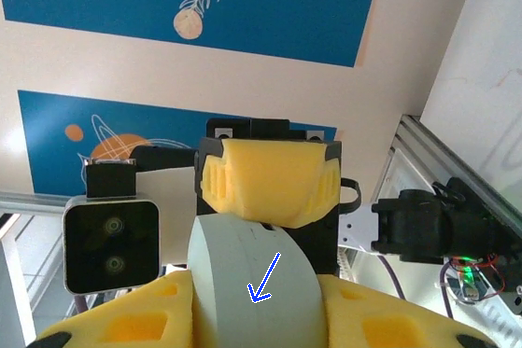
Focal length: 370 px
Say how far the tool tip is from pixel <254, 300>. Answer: 2.1 centimetres
